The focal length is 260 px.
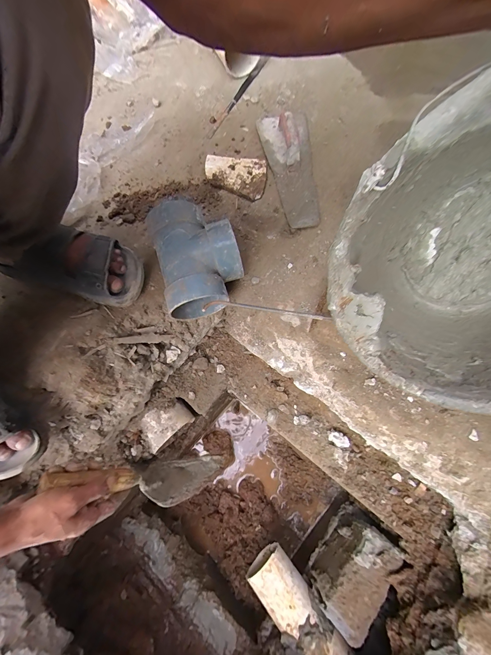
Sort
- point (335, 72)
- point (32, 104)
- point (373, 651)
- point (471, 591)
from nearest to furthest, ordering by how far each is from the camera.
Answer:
point (32, 104), point (471, 591), point (373, 651), point (335, 72)

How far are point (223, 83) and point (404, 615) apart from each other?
1091mm

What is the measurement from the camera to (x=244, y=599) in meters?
0.634

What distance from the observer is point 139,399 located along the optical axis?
502 mm

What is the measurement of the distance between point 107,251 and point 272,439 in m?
0.653

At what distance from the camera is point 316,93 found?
61.2 centimetres

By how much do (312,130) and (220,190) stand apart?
0.251m

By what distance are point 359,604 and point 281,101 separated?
0.991 metres

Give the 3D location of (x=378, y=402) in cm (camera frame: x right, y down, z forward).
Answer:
(20.0, 11.3, 39.6)

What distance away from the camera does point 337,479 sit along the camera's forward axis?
0.519 meters

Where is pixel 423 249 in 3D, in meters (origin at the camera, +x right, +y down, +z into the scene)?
(0.219, -0.096, 0.323)

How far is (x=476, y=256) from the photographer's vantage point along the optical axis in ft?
0.988

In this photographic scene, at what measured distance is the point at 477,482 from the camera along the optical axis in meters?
0.370

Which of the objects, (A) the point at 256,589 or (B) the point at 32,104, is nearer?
(B) the point at 32,104

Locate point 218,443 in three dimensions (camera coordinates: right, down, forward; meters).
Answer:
(-0.081, 0.341, 0.776)

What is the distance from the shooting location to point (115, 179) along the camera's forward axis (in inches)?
21.76

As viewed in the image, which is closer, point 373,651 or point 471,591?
point 471,591

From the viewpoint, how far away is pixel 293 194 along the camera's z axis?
50.7 cm

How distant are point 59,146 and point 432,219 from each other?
0.403 meters

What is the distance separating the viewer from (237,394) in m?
0.578

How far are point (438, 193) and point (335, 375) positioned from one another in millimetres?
267

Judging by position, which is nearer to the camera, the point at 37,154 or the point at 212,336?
the point at 37,154

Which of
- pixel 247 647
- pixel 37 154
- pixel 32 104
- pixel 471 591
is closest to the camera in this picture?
pixel 32 104
